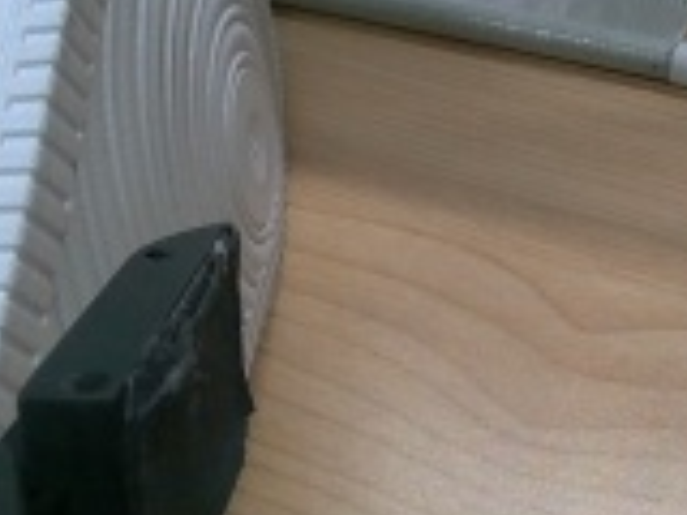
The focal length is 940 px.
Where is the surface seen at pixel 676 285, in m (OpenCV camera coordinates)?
(0.074, 0.006, 0.201)

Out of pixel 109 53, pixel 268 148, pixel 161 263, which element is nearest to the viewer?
pixel 161 263

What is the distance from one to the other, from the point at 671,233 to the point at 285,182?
0.094m

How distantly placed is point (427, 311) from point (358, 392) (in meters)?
0.025

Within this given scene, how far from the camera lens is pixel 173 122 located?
0.546 ft

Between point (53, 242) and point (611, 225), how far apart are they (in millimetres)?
134

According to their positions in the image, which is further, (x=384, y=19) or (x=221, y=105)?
(x=384, y=19)

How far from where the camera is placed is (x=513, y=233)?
0.716 feet

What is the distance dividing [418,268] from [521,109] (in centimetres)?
5.5

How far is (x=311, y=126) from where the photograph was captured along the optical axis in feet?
0.825

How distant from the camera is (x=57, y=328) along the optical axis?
0.368ft

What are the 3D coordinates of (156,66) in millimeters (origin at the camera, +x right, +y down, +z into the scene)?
(-31, -32, 161)

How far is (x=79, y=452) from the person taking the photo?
71 millimetres

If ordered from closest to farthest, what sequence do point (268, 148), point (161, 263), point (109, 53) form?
point (161, 263) → point (109, 53) → point (268, 148)

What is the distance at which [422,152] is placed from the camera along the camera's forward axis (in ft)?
0.783

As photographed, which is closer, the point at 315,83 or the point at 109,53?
the point at 109,53

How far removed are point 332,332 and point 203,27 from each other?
0.073 meters

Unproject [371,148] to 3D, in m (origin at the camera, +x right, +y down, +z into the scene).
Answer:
(0.008, -0.029, 0.242)

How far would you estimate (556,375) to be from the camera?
195 millimetres

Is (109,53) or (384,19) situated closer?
(109,53)

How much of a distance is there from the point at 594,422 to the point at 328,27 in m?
0.144

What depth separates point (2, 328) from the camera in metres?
0.112

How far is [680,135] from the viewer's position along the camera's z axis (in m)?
0.225
